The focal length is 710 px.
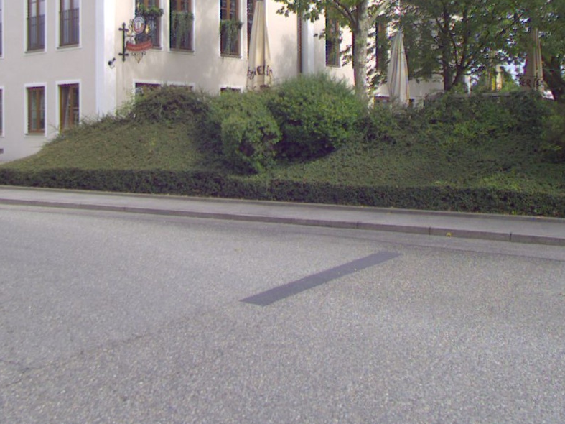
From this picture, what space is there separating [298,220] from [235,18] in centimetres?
1464

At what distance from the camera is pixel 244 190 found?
1243cm

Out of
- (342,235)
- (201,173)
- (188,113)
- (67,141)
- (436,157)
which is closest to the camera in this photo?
(342,235)

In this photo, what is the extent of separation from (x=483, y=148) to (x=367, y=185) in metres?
1.92

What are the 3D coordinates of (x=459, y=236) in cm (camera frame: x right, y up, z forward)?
(226, -27, 974)

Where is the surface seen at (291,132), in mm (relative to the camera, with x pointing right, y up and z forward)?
(132, 1322, 12368)

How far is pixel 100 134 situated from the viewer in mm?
14715

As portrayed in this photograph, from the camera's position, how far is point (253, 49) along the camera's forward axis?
1735 cm

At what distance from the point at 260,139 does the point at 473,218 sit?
3789 millimetres

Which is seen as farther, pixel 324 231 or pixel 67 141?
pixel 67 141

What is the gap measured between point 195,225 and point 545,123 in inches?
227

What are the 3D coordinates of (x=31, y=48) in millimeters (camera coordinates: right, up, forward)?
(-8003, 4973, 21643)

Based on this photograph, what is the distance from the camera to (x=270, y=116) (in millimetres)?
12233

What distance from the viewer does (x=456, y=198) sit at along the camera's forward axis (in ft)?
36.5

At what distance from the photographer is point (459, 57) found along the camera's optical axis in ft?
72.8

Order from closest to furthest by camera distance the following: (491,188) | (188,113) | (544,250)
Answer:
(544,250)
(491,188)
(188,113)

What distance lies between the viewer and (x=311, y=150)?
12.6 m

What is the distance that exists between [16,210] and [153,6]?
10.5m

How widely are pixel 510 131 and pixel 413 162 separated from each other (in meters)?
1.67

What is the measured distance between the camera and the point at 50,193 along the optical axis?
43.9 feet

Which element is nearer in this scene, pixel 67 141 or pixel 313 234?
pixel 313 234

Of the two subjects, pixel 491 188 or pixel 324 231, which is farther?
pixel 491 188

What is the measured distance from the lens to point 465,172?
11.3 meters
